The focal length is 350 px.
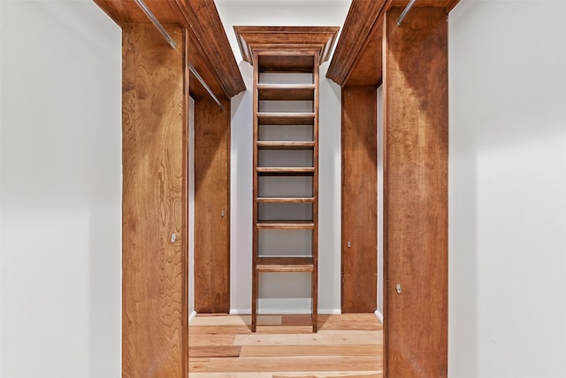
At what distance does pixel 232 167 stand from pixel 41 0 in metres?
2.25

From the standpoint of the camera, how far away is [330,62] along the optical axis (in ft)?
9.70

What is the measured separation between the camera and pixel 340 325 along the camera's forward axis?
2949 mm

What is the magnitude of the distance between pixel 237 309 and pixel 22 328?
2386mm

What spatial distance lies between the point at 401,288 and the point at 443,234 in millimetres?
310

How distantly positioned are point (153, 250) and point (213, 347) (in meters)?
1.30

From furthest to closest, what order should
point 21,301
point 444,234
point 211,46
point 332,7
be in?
point 332,7 → point 211,46 → point 444,234 → point 21,301

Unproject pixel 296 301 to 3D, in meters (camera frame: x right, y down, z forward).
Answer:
(0.13, 1.04, 3.25)

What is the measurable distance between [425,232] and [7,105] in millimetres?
1580

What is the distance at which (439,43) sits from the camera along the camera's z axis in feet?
5.17

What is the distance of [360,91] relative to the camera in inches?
125

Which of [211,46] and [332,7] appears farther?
[332,7]

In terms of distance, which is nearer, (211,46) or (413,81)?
(413,81)

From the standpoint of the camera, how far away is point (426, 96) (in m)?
1.58

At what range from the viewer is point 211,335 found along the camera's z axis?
2.78 metres

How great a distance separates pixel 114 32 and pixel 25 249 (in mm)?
993

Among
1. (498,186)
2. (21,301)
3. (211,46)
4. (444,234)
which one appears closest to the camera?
(21,301)

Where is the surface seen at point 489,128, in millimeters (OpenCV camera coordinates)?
(757, -221, 1290)

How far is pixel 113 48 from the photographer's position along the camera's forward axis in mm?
1524

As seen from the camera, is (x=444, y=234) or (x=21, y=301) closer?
(x=21, y=301)

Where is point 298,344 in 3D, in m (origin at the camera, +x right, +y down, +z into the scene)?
(0.11, 1.15, 2.60)

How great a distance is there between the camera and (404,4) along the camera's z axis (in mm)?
1556

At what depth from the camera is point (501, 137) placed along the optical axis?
1.22 m
